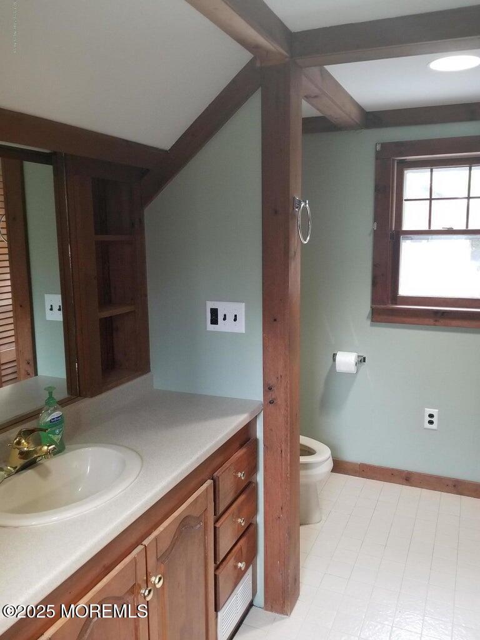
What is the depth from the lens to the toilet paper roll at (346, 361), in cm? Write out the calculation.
Edges: (334, 362), (357, 362)
Physical size across the view ≈ 13.3 cm
Apparent size = 357 - 334 = 23 px
Focal length ≈ 480 px
Distance from the camera = focal length · physical size / apparent size = 480 · 13.3 / 23 = 277.6 cm
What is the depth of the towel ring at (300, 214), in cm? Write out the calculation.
Edges: (298, 197), (305, 244)
Physical size across the view ≈ 16.6 cm
Apparent size = √((305 - 298)² + (244 - 197)²) = 48 px
Distance from the camera = focal length · physical size / apparent size = 480 · 16.6 / 48 = 166.0 cm
